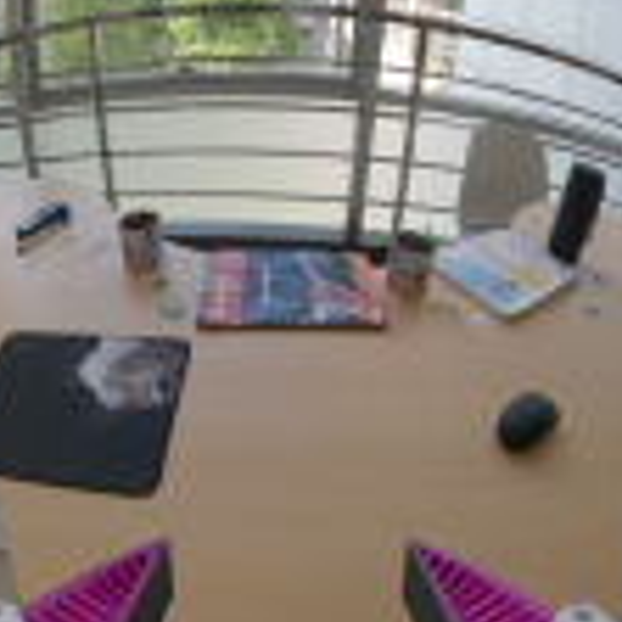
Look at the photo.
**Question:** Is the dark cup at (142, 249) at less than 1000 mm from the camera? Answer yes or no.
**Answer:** yes

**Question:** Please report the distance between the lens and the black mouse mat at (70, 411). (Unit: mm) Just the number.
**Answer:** 543

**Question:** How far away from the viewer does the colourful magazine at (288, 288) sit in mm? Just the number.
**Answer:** 767

